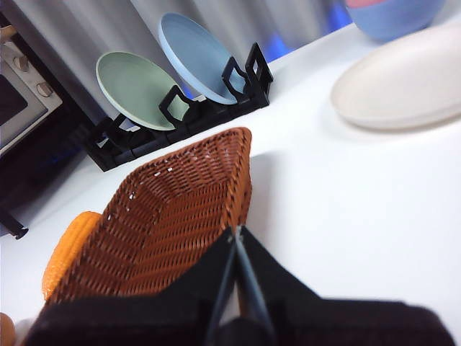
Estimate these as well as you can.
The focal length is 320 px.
With respect to the TCP, which is closer, the flat cream plate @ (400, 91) or the basket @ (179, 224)? -> The jaws are nearer to one of the flat cream plate and the basket, namely the basket.
For alignment with the corn, is a left correction of the hand required? Write 1 for yes and 0 for no. -> 1
My hand camera: how far up or down to the corn from my aim? -> In the gripper's frame, the corn sits relative to its pointing line, up or down, at 16.7 cm down.
